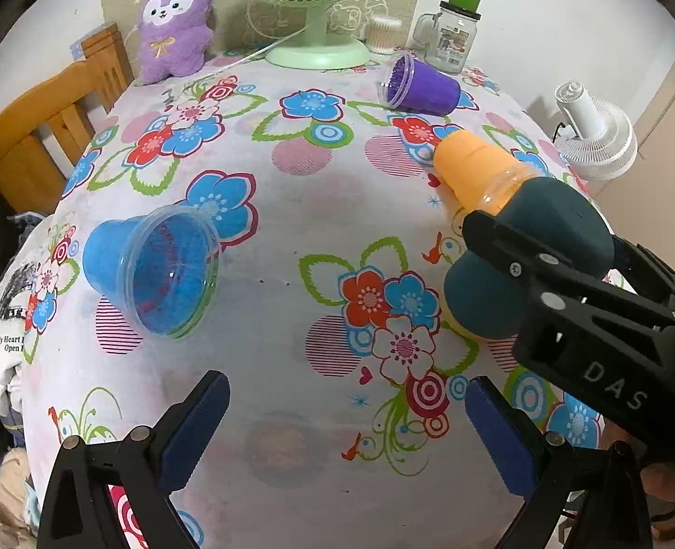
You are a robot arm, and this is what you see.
Locate a blue cup and estimate the distance from the camera (centimeters). It may not be in the frame, in which case answer NOT_FOUND. [157, 270], 17.2 centimeters
Tell me the distance between the camera and point [354, 104]. 29.6 centimeters
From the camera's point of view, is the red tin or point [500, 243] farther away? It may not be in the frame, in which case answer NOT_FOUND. NOT_FOUND
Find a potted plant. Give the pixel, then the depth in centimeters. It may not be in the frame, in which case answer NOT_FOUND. NOT_FOUND
